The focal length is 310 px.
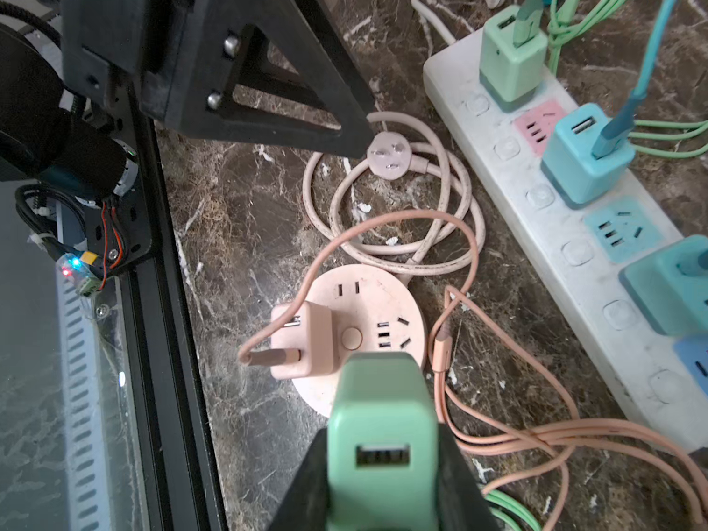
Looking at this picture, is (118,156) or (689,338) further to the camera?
(118,156)

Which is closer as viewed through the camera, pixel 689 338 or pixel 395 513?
pixel 395 513

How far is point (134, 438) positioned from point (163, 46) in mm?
281

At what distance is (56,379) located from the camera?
1.029ft

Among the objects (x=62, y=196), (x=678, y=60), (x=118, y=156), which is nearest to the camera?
(x=678, y=60)

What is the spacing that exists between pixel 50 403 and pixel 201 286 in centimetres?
16.4

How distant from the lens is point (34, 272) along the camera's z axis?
0.356m

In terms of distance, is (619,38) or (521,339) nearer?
(521,339)

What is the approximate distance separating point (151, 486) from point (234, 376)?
3.84 inches

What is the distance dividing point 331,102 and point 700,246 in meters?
0.181

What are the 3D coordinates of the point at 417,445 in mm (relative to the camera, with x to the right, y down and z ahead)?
(15, 38, 71)

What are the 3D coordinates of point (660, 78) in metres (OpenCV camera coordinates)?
(0.245, -0.140, 0.227)

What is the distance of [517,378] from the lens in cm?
20.8

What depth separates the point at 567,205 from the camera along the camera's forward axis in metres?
0.195

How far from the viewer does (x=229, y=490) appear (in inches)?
9.78

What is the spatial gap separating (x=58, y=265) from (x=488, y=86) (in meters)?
0.404

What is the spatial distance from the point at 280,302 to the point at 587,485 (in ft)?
0.807

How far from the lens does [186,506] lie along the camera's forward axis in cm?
25.2

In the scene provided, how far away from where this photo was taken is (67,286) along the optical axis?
0.339 m

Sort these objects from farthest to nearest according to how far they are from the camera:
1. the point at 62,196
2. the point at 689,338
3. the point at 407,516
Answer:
the point at 62,196 → the point at 689,338 → the point at 407,516

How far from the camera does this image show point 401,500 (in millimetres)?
70

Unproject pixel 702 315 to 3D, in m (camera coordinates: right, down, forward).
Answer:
(0.159, 0.021, 0.128)

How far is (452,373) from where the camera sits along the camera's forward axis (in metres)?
0.221
